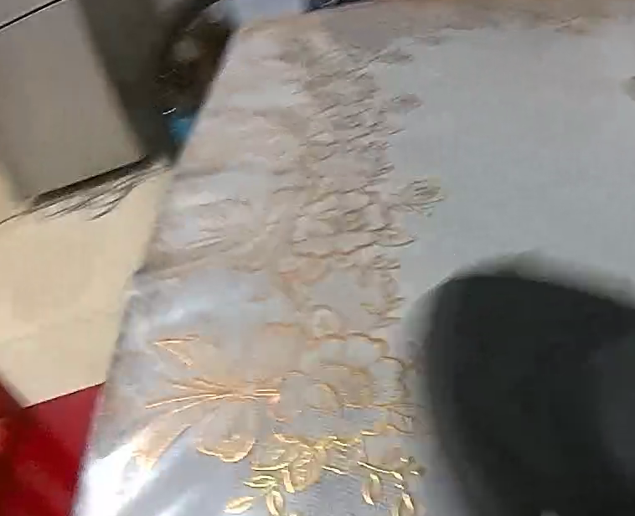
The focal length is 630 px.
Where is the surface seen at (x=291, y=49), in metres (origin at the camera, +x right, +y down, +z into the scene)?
(-0.031, -0.203, 0.584)

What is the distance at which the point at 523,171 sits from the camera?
14.01 inches

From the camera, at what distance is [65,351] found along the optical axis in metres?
1.494

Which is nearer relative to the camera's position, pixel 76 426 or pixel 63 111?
pixel 76 426

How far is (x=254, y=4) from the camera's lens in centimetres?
168.6

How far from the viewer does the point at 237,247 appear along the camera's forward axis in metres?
0.360

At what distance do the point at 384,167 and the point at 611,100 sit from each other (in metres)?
0.174

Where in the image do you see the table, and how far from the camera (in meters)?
(498, 162), 0.366 meters

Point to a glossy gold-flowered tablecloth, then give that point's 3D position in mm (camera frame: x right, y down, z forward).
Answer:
[281, 363], at (-17, 48, 284)

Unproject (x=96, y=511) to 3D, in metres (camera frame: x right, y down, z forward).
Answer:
(-0.101, 0.104, 0.246)

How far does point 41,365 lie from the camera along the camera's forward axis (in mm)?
1479

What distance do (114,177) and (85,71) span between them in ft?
1.302

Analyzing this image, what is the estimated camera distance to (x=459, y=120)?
414 millimetres

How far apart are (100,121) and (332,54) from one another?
158.7cm

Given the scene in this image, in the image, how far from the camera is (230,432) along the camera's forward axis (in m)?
0.261

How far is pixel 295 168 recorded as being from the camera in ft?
1.343

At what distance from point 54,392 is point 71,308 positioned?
28.5 cm

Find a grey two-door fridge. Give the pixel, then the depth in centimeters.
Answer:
(21,12), 165.9 centimeters

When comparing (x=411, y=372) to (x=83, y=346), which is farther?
(x=83, y=346)

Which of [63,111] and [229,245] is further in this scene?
[63,111]
